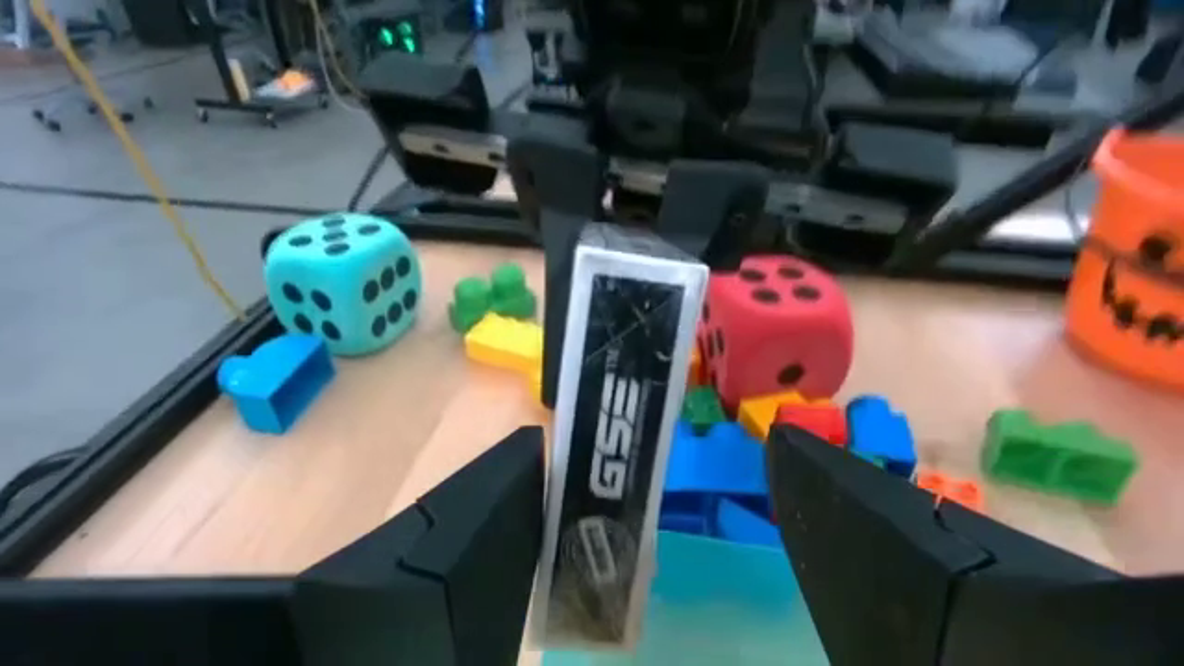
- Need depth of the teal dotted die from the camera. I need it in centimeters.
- 39.8 cm
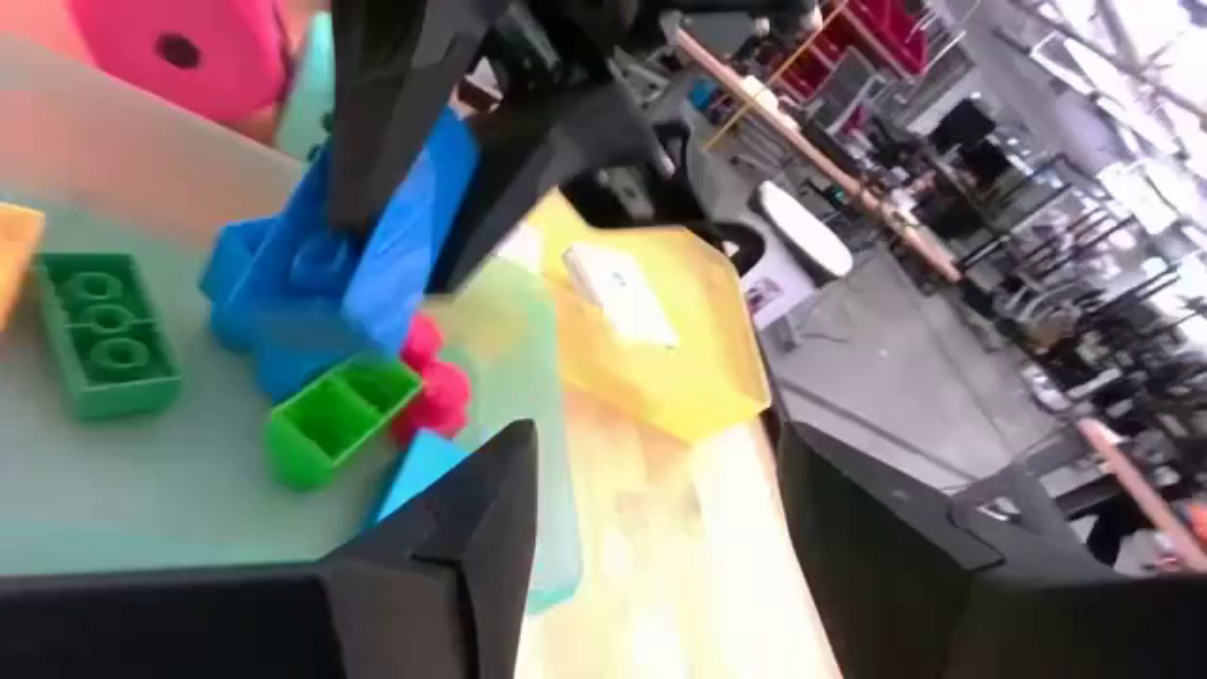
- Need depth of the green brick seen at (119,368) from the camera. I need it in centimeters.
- 22.0 cm
